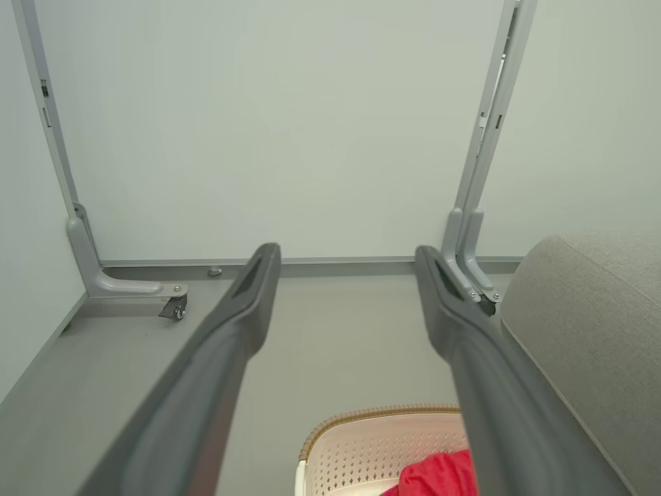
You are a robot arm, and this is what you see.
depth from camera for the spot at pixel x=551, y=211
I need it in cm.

99.1

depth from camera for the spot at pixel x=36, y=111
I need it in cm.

56.2

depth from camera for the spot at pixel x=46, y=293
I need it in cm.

60.6

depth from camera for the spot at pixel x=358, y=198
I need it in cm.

88.4

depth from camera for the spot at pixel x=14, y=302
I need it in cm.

52.8

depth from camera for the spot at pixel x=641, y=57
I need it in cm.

80.2

